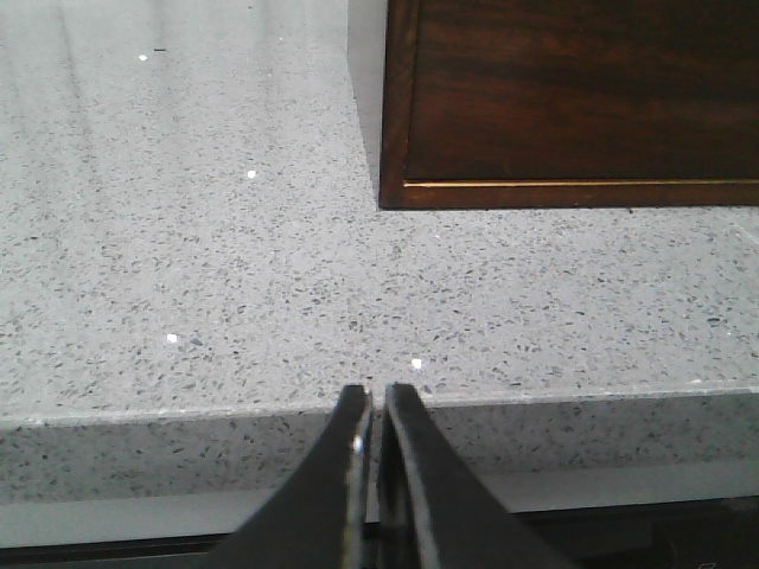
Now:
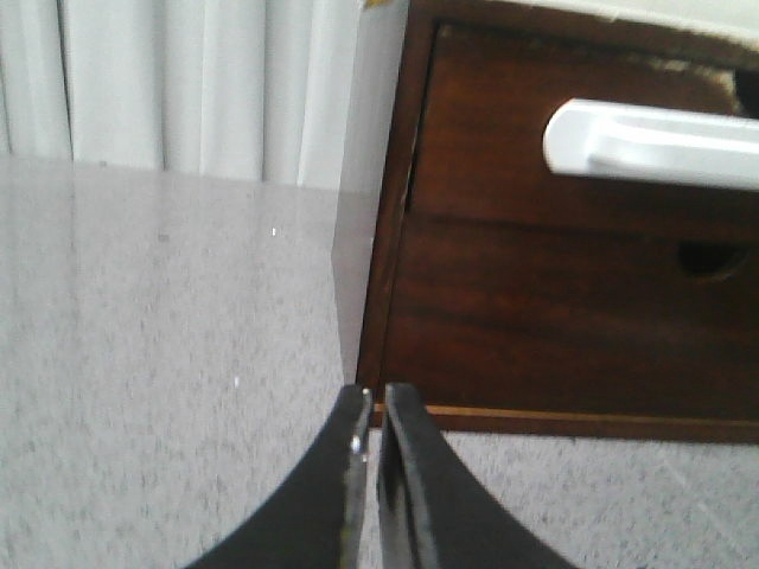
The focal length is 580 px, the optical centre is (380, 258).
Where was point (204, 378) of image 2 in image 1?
[215, 173]
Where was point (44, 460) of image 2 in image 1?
[48, 250]
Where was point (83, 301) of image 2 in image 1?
[78, 110]
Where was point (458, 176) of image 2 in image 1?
out of view
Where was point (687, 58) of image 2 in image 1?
out of view
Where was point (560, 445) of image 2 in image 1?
[615, 214]
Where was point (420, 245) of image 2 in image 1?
out of view
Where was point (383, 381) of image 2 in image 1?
[412, 153]
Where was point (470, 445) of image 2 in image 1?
[513, 219]
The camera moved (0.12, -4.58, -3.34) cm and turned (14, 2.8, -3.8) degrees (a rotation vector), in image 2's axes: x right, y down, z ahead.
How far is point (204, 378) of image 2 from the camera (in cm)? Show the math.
Match in image 1: (215, 173)
Lens distortion: small
Corrected for the turn = (215, 173) rotated by (-14, -2.8, 3.8) degrees = (187, 303)
Disparity in y = 303 - 378 = -75 px
Pixels from centre = 303 - 258 = 45 px
Depth = (focal length · move down - pixels from centre · move ahead) / disparity = (580 · (-4.58) - 45 · (-3.34)) / (-75) = (-2656.4 - (-150.3)) / (-75) = -2506.1 / (-75) = 33.4 cm
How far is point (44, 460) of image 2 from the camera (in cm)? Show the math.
Match in image 1: (48, 250)
Lens distortion: small
Corrected for the turn = (48, 250) rotated by (-14, -2.8, 3.8) degrees = (-2, 371)
Disparity in y = 371 - 460 = -89 px
Pixels from centre = 371 - 258 = 113 px
Depth = (focal length · move down - pixels from centre · move ahead) / disparity = (580 · (-4.58) - 113 · (-3.34)) / (-89) = (-2656.4 - (-377.42)) / (-89) = -2278.98 / (-89) = 25.6 cm
